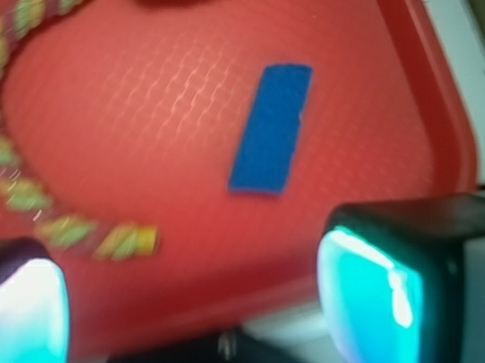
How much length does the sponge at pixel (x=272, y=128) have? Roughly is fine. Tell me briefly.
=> 70 millimetres or so.
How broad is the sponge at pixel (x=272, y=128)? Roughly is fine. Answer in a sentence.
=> I'd say 27 millimetres.
